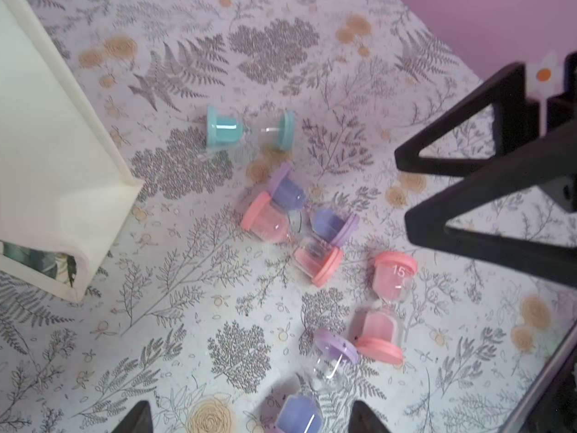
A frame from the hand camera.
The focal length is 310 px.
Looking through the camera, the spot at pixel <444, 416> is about 30.8 cm away.
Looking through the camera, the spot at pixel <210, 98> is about 38.7 cm away.
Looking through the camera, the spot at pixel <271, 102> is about 40.9 cm away.
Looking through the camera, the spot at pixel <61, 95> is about 17.6 cm away.
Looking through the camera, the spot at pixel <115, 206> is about 28.3 cm away.
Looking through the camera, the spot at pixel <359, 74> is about 47.1 cm away.
